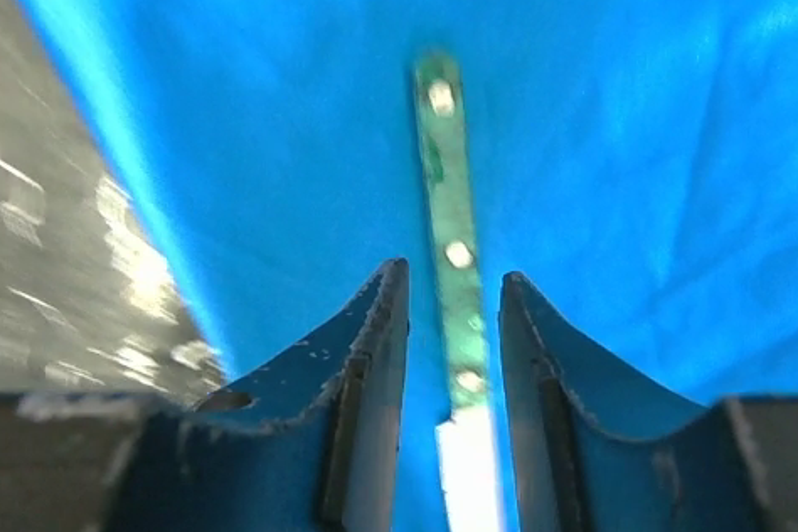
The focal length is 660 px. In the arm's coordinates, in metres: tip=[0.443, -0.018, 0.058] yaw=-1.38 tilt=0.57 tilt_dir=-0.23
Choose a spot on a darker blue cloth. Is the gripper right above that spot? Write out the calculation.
Darker blue cloth: pixel (712, 22)
Spot straight below the gripper: (412, 215)
Error right in the image ~ 0.087 m
Error up in the image ~ 0.050 m
Image right, in the arm's axes = (cos(yaw), sin(yaw)) = (cos(-1.38), sin(-1.38)) = (0.190, -0.982)
Image up, in the arm's axes = (-sin(yaw), cos(yaw)) = (0.982, 0.190)
Move = error right * image right + error up * image up = 0.087 * (0.190, -0.982) + 0.050 * (0.982, 0.190) = (0.066, -0.076) m
Goal = tip + move = (0.443, -0.018) + (0.066, -0.076) = (0.509, -0.094) m
Distance to move = sqrt(0.066**2 + (-0.076)**2) = 0.101 m
Lined up (within 0.02 m)? 0.101 >= 0.02, so no
